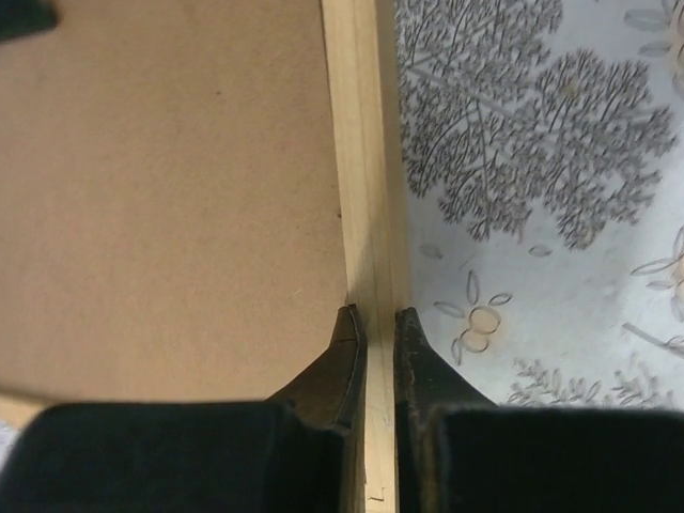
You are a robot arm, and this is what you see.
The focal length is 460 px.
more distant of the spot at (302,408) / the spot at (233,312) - The spot at (233,312).
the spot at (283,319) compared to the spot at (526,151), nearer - The spot at (526,151).
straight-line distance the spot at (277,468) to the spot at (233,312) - 15.2 centimeters.
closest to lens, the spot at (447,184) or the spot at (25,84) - The spot at (447,184).
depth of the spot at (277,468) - 3.1 centimeters.
